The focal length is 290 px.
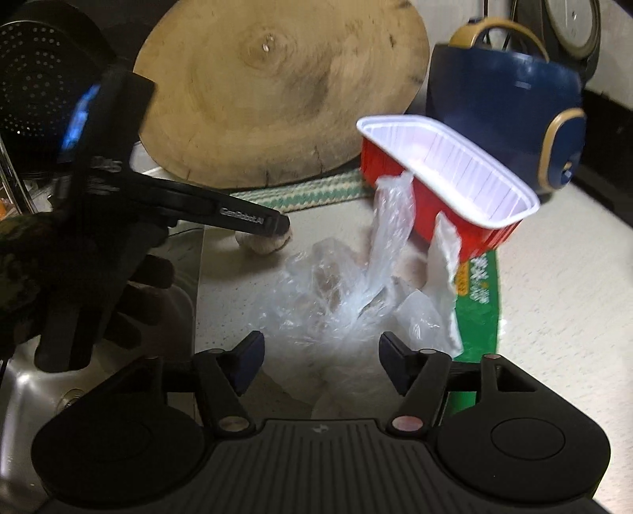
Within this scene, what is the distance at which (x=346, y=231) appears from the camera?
0.950 ft

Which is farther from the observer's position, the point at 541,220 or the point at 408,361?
the point at 541,220

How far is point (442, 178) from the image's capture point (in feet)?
0.96

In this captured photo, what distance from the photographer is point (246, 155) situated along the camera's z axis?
330 mm

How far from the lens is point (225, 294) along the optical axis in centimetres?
24.4

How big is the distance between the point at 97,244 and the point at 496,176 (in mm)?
306

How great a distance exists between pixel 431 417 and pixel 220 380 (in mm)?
56

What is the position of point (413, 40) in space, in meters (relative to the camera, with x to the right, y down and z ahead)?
(0.119, -0.287, 0.279)

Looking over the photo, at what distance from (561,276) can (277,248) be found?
0.28 metres

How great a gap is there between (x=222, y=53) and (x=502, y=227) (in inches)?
13.65

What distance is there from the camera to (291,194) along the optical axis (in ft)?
1.07

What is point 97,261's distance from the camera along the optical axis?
5.02 inches

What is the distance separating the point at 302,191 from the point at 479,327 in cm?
23.7

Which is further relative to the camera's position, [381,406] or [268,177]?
[268,177]

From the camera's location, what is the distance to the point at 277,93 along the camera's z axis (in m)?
0.30

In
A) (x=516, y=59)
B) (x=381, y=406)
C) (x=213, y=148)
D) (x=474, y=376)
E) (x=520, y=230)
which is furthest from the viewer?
(x=213, y=148)

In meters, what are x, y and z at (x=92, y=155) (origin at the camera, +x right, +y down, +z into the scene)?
(-0.107, -0.052, 0.101)

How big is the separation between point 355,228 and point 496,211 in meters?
0.14

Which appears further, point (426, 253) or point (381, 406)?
point (426, 253)

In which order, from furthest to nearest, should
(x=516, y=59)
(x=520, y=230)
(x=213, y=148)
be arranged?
(x=213, y=148), (x=520, y=230), (x=516, y=59)

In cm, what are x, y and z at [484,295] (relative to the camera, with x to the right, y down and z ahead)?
(12.0, 2.2, 19.1)

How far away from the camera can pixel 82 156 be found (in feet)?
0.32

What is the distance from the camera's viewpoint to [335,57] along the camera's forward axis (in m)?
0.29
